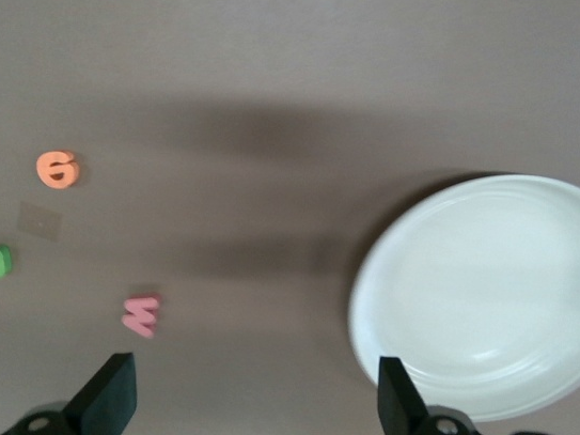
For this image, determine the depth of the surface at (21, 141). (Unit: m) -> 0.27
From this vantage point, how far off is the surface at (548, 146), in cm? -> 27
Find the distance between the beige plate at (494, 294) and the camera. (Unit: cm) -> 30
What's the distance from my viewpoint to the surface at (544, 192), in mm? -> 271
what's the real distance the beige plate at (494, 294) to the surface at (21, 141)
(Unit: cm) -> 35
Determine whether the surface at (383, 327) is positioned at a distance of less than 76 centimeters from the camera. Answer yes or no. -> yes
